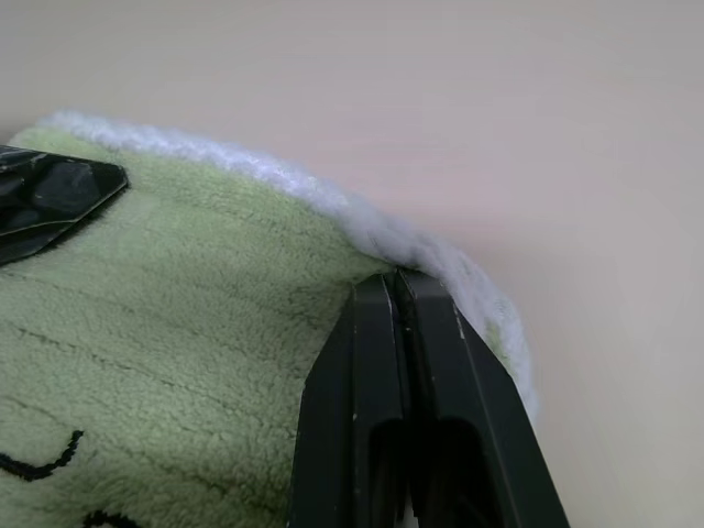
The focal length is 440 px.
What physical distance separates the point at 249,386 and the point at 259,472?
0.63 inches

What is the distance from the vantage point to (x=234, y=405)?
0.081 m

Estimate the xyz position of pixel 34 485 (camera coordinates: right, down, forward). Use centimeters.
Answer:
(-5.5, 3.9, 7.6)

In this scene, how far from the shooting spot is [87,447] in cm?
7.8

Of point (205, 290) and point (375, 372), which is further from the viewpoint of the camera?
point (205, 290)

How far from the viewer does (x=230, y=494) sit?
0.072 m

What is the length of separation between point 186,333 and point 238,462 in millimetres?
30

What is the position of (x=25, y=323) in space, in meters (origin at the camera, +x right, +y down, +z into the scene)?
(-0.071, 0.013, 0.095)

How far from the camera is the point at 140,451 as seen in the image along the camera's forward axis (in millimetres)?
76

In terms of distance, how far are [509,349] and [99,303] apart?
0.295 ft

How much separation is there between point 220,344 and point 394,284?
0.038 metres

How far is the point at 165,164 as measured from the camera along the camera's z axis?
116 mm

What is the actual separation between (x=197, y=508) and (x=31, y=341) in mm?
53

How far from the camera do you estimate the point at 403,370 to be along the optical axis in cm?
6.6

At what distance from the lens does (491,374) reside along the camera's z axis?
63 millimetres

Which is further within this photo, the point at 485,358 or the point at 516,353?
the point at 516,353

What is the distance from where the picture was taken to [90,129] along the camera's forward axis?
125 mm

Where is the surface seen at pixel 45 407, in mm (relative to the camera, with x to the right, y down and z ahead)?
(-58, 28, 83)

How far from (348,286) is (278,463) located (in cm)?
3.8

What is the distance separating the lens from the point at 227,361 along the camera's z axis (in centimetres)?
8.7
